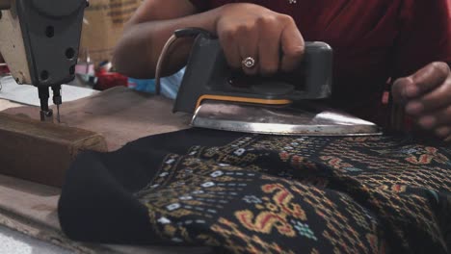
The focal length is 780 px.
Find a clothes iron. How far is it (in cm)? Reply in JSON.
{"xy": [260, 94], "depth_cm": 87.0}
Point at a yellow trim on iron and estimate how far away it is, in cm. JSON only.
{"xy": [242, 100], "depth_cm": 87.3}
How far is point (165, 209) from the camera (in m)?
0.610
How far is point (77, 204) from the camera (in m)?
0.642
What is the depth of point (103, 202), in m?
0.630
